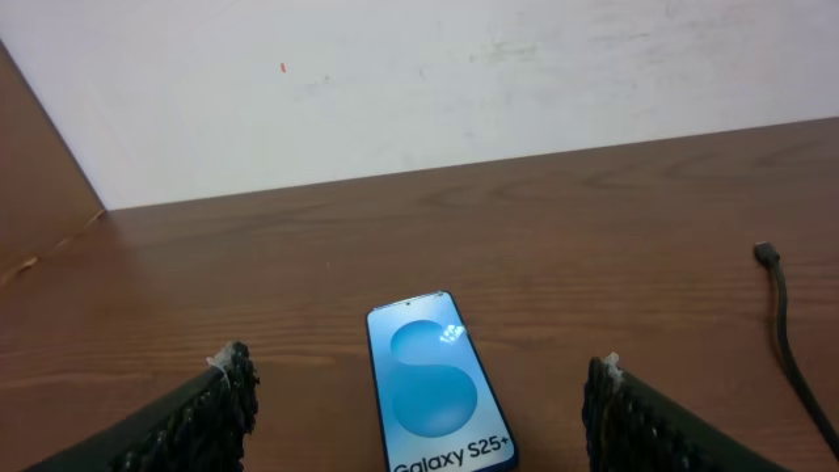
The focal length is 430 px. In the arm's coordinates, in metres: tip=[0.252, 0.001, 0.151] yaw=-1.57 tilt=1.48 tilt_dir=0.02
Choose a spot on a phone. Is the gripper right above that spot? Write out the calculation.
Phone: at (447, 433)
Spot straight below the gripper: below the picture
Offset right in the picture: about -0.009 m
Offset up in the picture: about 0.091 m
Picture right, in the arm's axes = (cos(yaw), sin(yaw)) = (cos(-1.57), sin(-1.57)) = (0.001, -1.000)
Picture up, in the arm's axes = (-sin(yaw), cos(yaw)) = (1.000, 0.001)
Move = offset right * picture right + offset up * picture up = -0.009 * (0.001, -1.000) + 0.091 * (1.000, 0.001) = (0.091, 0.009) m
Target = tip + move = (0.252, 0.001) + (0.091, 0.009) = (0.343, 0.010) m
Length of the move = sqrt(0.091^2 + 0.009^2) = 0.091 m
Lined up (within 0.02 m)? 0.091 >= 0.02, so no
